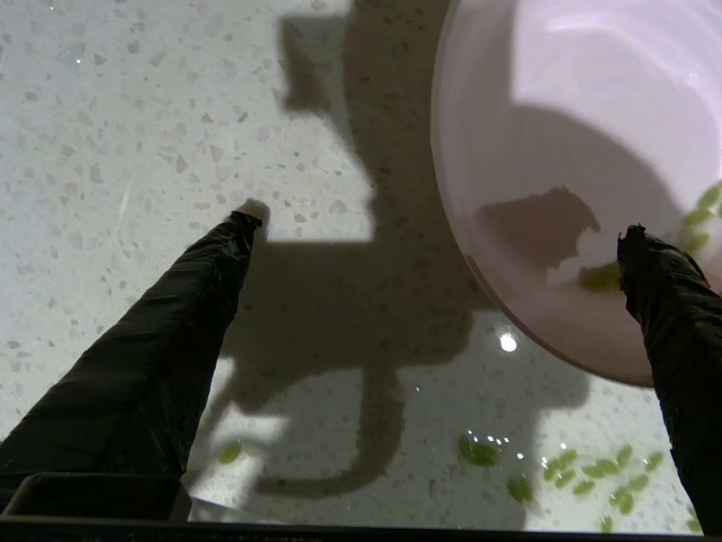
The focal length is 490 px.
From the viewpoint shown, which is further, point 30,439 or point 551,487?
point 551,487

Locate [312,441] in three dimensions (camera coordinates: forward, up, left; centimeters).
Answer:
(18.8, -6.5, 1.8)

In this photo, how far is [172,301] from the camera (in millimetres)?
100

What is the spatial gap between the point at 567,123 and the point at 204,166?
0.13 metres

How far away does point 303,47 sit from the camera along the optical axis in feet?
0.55

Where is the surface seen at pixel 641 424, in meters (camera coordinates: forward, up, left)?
(0.195, -0.063, -0.116)

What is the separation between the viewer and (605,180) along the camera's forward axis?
0.18 metres

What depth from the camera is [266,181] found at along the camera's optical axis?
0.569ft

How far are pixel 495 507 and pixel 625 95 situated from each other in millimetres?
167

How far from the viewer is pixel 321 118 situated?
6.74 inches

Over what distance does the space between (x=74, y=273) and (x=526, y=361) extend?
0.17m

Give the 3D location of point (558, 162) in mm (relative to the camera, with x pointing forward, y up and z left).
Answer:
(175, 39, -72)

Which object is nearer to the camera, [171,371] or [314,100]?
[171,371]

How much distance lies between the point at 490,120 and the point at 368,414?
0.383 ft

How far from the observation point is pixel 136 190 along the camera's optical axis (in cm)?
17.2

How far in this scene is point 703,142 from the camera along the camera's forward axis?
17.6 cm

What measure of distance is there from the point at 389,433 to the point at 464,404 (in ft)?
0.10

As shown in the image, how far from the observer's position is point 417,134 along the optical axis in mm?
173

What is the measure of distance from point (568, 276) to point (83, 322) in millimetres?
176

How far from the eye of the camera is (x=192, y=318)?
97 millimetres
